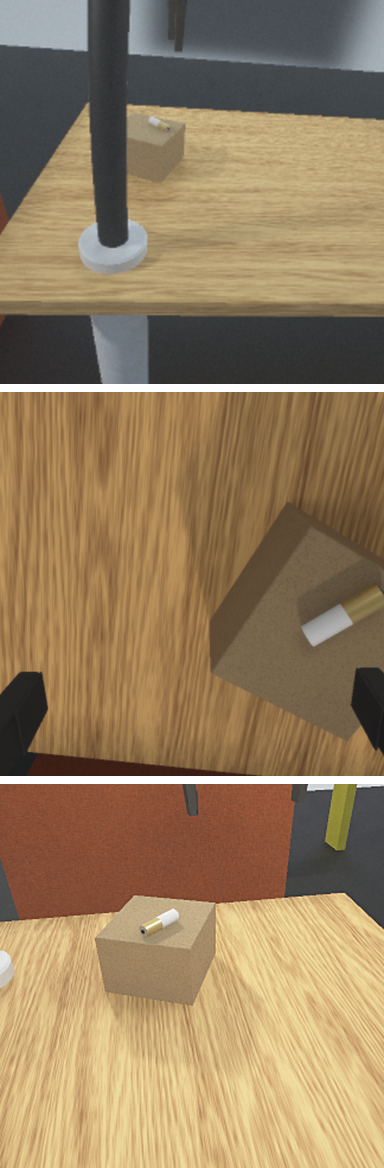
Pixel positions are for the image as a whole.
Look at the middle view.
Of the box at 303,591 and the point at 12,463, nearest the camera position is the box at 303,591.
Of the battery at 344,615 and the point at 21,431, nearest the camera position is the battery at 344,615.
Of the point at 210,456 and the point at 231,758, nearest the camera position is the point at 210,456.
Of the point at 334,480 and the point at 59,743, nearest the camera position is the point at 334,480.
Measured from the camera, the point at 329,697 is 28.6 centimetres away.
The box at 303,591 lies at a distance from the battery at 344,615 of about 2.7 centimetres.
